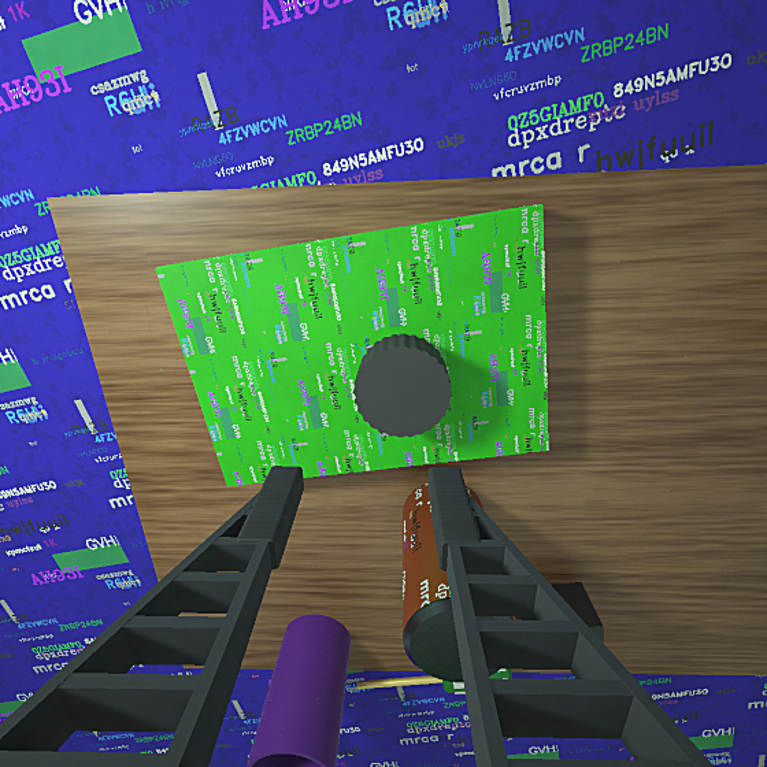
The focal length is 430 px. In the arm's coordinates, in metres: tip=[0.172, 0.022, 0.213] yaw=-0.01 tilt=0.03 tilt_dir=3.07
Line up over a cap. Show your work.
Cap: at (403, 386)
Going straight down, the gripper lands at: (381, 364)
Error right in the image ≈ 0.013 m
Error up in the image ≈ -0.014 m
Image right, in the arm's axes = (cos(yaw), sin(yaw)) = (cos(-0.01), sin(-0.01)) = (1.000, -0.010)
Image up, in the arm's axes = (-sin(yaw), cos(yaw)) = (0.010, 1.000)
Move = error right · image right + error up · image up = 0.013 · (1.000, -0.010) + (-0.014) · (0.010, 1.000) = (0.013, -0.014) m
New position = tip + move = (0.172, 0.022) + (0.013, -0.014) = (0.185, 0.008) m
Length of the move = √(0.013² + (-0.014)²) = 0.019 m
Already lined up (within 0.02 m)? 0.019 < 0.02, so yes
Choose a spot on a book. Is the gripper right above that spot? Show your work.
Book: at (343, 300)
Going straight down, the gripper lands at: (381, 364)
Error right in the image ≈ -0.025 m
Error up in the image ≈ 0.032 m
Image right, in the arm's axes = (cos(yaw), sin(yaw)) = (cos(-0.01), sin(-0.01)) = (1.000, -0.010)
Image up, in the arm's axes = (-sin(yaw), cos(yaw)) = (0.010, 1.000)
Move = error right · image right + error up · image up = -0.025 · (1.000, -0.010) + 0.032 · (0.010, 1.000) = (-0.025, 0.032) m
New position = tip + move = (0.172, 0.022) + (-0.025, 0.032) = (0.147, 0.054) m
Length of the move = √((-0.025)² + 0.032²) = 0.041 m
Lined up (within 0.02 m)? 0.041 ≥ 0.02, so no
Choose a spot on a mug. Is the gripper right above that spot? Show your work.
Mug: at (304, 697)
Going straight down, the gripper lands at: (381, 364)
Error right in the image ≈ -0.060 m
Error up in the image ≈ -0.269 m
Image right, in the arm's axes = (cos(yaw), sin(yaw)) = (cos(-0.01), sin(-0.01)) = (1.000, -0.010)
Image up, in the arm's axes = (-sin(yaw), cos(yaw)) = (0.010, 1.000)
Move = error right · image right + error up · image up = -0.060 · (1.000, -0.010) + (-0.269) · (0.010, 1.000) = (-0.063, -0.268) m
New position = tip + move = (0.172, 0.022) + (-0.063, -0.268) = (0.109, -0.246) m
Length of the move = √((-0.063)² + (-0.268)²) = 0.275 m
Lined up (within 0.02 m)? 0.275 ≥ 0.02, so no
